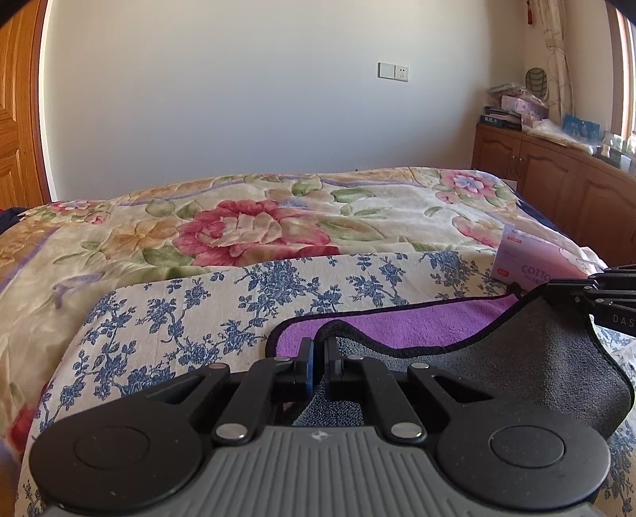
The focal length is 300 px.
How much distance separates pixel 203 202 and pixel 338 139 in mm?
1007

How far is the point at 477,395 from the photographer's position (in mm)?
73

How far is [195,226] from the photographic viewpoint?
493 mm

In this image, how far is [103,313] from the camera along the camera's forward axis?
0.842ft

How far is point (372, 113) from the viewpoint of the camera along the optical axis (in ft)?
4.340

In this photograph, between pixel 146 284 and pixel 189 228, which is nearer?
pixel 146 284

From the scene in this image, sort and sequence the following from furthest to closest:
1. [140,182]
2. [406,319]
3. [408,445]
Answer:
[140,182] > [406,319] > [408,445]

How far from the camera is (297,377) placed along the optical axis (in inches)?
3.83

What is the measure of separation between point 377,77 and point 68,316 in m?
1.534

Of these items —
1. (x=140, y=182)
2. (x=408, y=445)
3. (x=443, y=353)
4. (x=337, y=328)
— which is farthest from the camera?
(x=140, y=182)

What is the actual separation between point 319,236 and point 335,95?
44.25 inches

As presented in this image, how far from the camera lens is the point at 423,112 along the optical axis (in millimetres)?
1356

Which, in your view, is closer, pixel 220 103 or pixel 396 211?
pixel 396 211

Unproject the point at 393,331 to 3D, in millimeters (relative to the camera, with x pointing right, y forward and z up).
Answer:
(64, 252, -49)

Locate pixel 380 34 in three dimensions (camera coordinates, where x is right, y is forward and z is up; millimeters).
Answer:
(297, 1093, 1208)

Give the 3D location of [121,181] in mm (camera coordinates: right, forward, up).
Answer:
(-1027, 1220, 482)

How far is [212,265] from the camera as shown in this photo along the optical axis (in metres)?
0.390

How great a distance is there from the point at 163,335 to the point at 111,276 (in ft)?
0.610

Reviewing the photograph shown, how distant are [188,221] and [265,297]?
30.7cm

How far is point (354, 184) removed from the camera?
67.3 cm

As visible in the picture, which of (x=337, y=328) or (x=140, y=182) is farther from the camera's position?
(x=140, y=182)

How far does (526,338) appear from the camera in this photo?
18.9 cm

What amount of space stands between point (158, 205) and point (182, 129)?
86.5 cm
